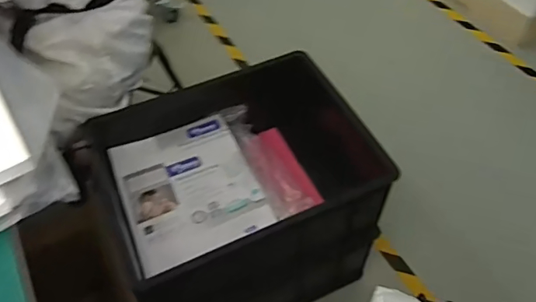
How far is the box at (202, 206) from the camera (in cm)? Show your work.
Endpoints: (129, 229), (262, 188)
Physical size: about 29.6 cm
Size in pixels = sqrt((262 - 129)^2 + (229 - 188)^2) = 139 px
Focal length: about 480 px
Depth = focal length * physical size / size in pixels = 480 * 29.6 / 139 = 102.2 cm
